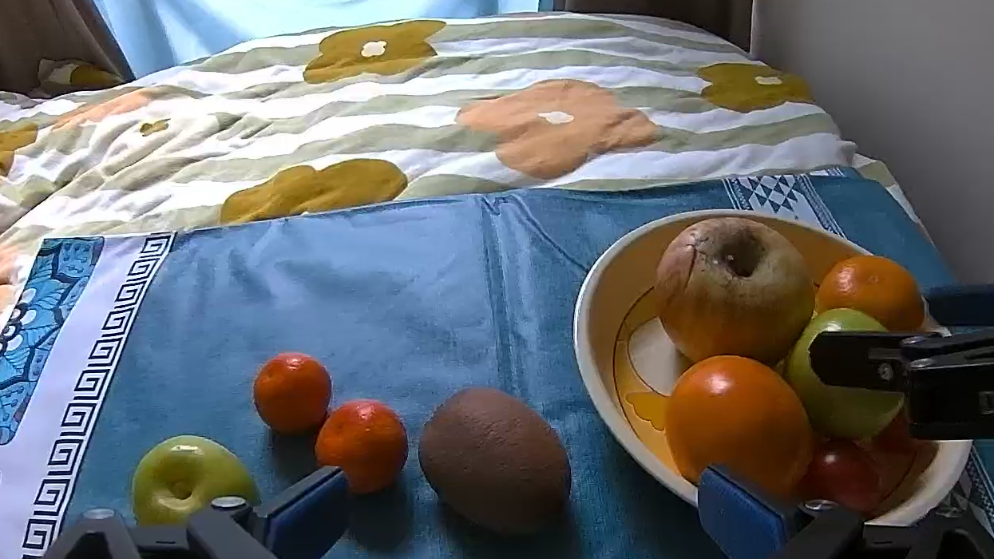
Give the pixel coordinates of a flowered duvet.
[455, 120]

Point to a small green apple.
[188, 480]

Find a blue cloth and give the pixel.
[391, 304]

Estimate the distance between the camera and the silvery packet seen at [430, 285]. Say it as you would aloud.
not visible

